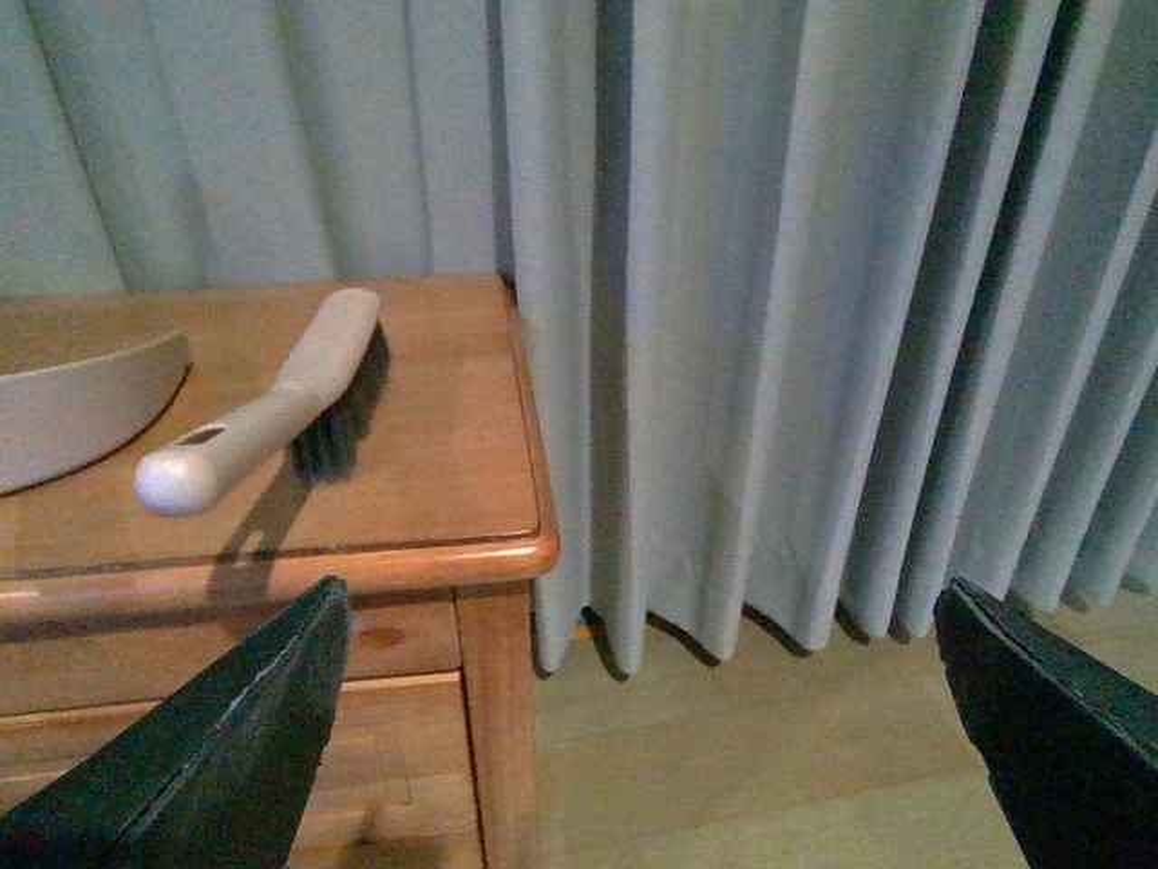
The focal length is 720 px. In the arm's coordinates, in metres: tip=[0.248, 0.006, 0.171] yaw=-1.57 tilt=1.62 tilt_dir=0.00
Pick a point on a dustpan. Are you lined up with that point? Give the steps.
Dustpan: pixel (71, 408)
Where the gripper would land if lowered vertically: below the image
Offset right in the image ≈ -0.268 m
Offset up in the image ≈ 0.250 m
Image right, in the arm's axes = (cos(yaw), sin(yaw)) = (cos(-1.57), sin(-1.57)) = (0.001, -1.000)
Image up, in the arm's axes = (-sin(yaw), cos(yaw)) = (1.000, 0.001)
Move = offset right × image right + offset up × image up = -0.268 × (0.001, -1.000) + 0.250 × (1.000, 0.001) = (0.250, 0.268) m
Goal = tip + move = (0.248, 0.006) + (0.250, 0.268) = (0.498, 0.274) m
Distance to move = √(0.250² + 0.268²) = 0.367 m
Lined up (within 0.02 m)? 0.367 ≥ 0.02, so no
